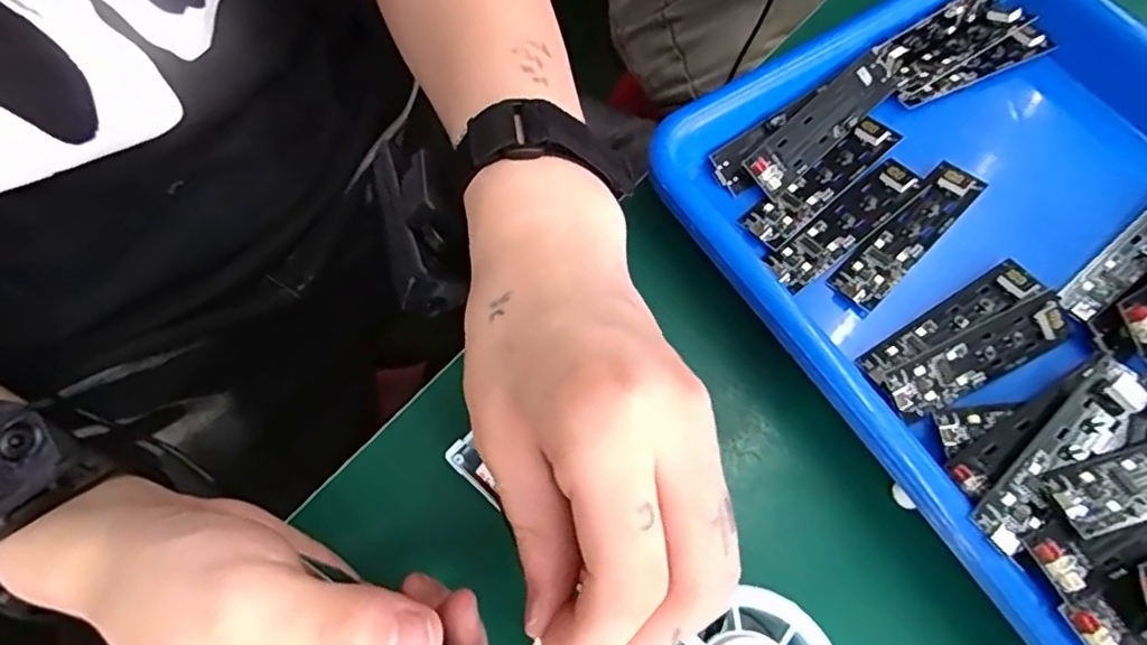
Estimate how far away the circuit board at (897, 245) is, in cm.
29.1
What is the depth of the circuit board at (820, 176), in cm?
30.3
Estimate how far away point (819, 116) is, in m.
0.306
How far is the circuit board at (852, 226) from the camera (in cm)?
29.2
